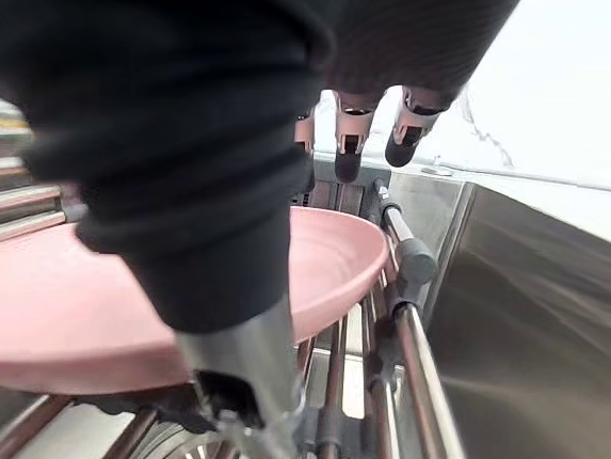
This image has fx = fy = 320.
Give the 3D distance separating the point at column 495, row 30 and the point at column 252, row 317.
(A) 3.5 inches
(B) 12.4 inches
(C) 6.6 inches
A
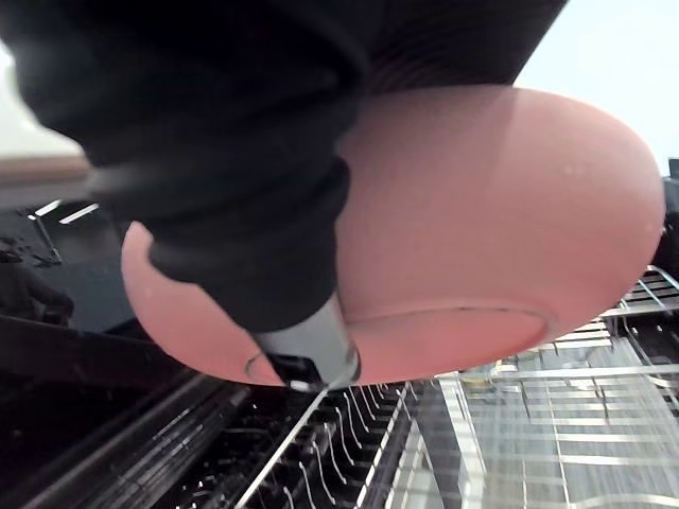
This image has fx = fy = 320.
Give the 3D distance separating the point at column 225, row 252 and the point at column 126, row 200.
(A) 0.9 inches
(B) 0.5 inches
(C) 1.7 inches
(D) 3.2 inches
A
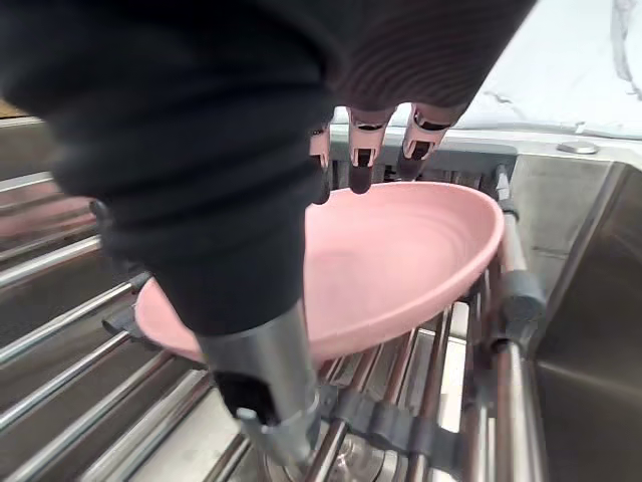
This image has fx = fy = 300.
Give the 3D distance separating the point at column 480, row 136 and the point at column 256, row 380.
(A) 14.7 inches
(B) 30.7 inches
A
